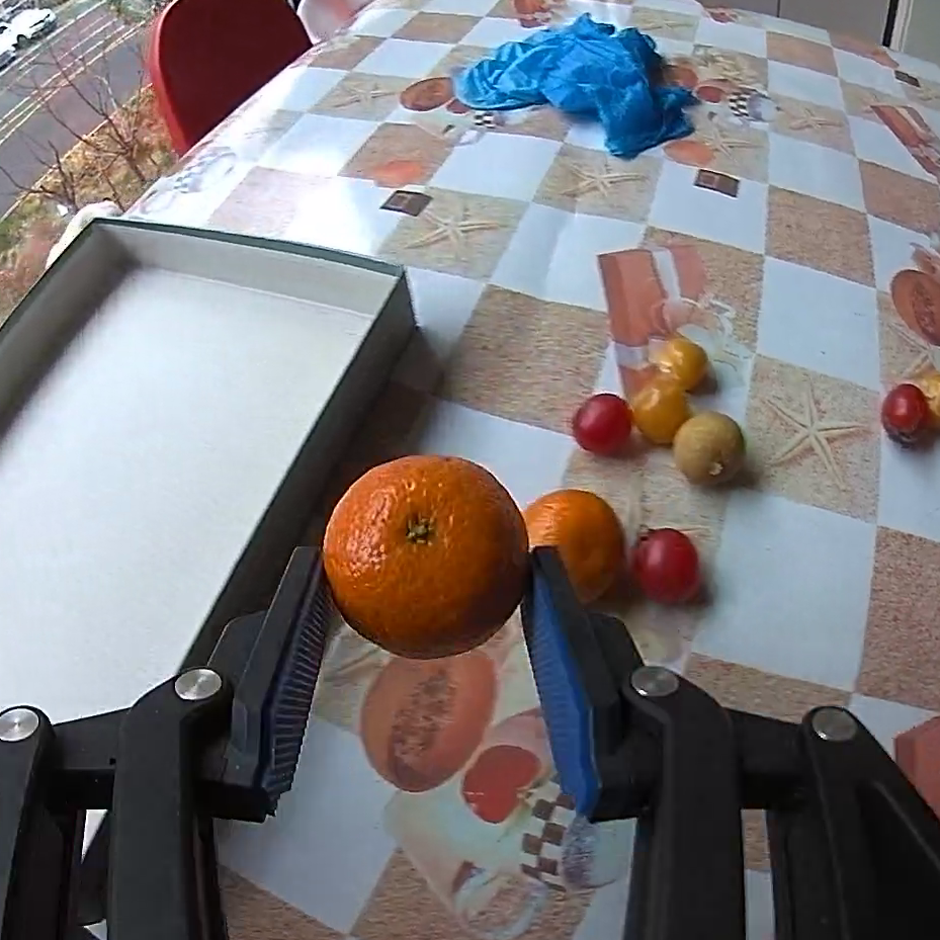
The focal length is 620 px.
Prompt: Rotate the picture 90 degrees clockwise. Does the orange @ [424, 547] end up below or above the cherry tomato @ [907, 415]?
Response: Above

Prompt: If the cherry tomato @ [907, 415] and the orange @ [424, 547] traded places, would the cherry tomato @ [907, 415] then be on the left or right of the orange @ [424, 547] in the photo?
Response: Left

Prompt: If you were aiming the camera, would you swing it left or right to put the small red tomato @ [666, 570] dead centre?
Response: Right

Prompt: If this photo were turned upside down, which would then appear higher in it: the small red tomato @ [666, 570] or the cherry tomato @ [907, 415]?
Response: The small red tomato

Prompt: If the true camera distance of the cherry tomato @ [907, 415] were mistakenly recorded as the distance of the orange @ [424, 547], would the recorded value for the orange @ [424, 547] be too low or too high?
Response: Too high

